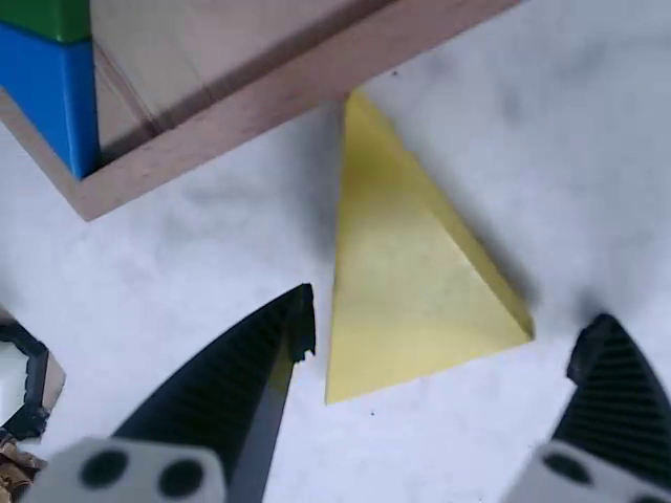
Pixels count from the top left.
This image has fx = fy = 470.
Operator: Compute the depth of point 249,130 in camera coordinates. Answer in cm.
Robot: 12.2
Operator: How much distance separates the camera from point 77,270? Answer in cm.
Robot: 17.6
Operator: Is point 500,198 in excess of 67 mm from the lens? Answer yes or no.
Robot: Yes
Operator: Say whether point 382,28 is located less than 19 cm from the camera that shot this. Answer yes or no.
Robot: Yes
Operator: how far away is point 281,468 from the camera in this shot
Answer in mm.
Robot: 205
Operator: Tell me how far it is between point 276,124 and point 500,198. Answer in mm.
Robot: 59
